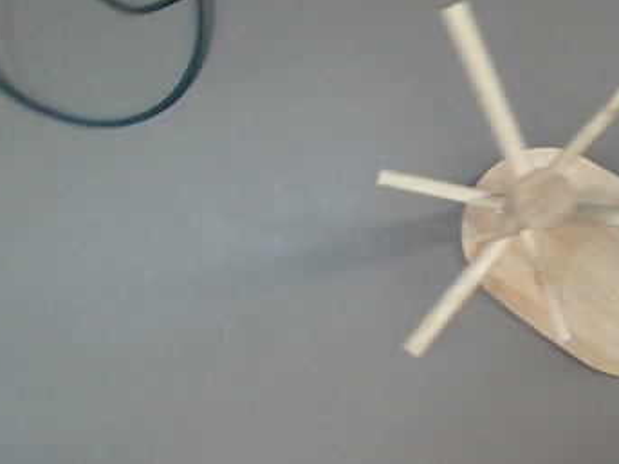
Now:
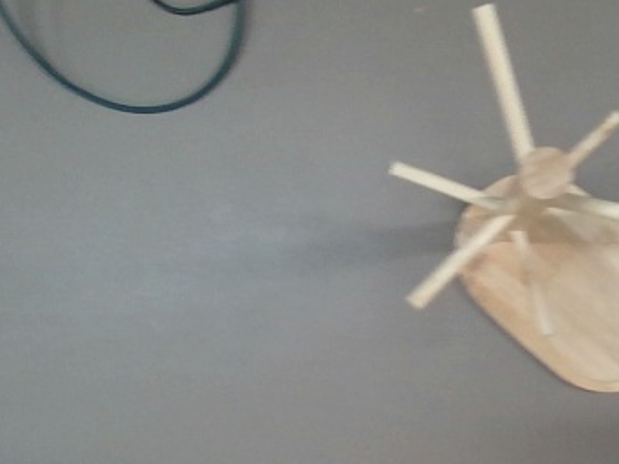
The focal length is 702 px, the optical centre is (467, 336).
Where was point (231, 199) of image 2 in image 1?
[219, 210]
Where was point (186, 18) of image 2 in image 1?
[144, 18]
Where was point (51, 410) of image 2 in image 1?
[66, 445]
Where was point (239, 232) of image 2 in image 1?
[231, 244]
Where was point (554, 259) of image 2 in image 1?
[569, 240]
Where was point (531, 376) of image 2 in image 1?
[555, 366]
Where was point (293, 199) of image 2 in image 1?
[283, 203]
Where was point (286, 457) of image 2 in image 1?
out of view
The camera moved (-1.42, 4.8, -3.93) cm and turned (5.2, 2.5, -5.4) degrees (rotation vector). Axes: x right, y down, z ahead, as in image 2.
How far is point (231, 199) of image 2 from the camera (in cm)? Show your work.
Match in image 1: (219, 210)
Lens distortion: small
Corrected for the turn = (219, 210) rotated by (-5.2, -2.5, 5.4) degrees = (198, 249)
Disparity in y = 249 - 199 = 50 px
Pixels from centre = 249 - 336 = -87 px
Depth = (focal length * move down - pixels from centre * move ahead) / disparity = (702 * 4.8 - (-87) * (-3.93)) / 50 = (3369.6 - 341.91) / 50 = 3027.69 / 50 = 60.6 cm
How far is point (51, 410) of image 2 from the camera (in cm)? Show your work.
Match in image 1: (66, 445)
Lens distortion: small
Corrected for the turn = (66, 445) rotated by (-5.2, -2.5, 5.4) degrees = (5, 473)
Disparity in y = 473 - 410 = 63 px
Pixels from centre = 473 - 336 = 137 px
Depth = (focal length * move down - pixels from centre * move ahead) / disparity = (702 * 4.8 - 137 * (-3.93)) / 63 = (3369.6 - (-538.41)) / 63 = 3908.01 / 63 = 62.0 cm
